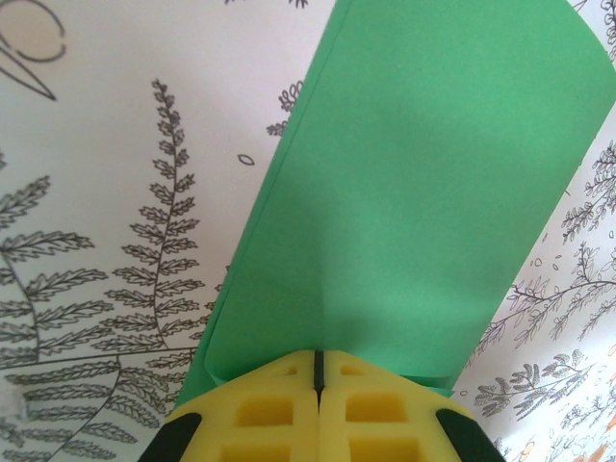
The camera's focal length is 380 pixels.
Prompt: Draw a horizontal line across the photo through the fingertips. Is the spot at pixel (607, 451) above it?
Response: no

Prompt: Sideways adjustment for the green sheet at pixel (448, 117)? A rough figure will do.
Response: 3 centimeters right

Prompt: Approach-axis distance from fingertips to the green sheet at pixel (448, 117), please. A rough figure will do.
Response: 2 centimeters

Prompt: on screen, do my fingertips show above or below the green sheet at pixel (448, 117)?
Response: below

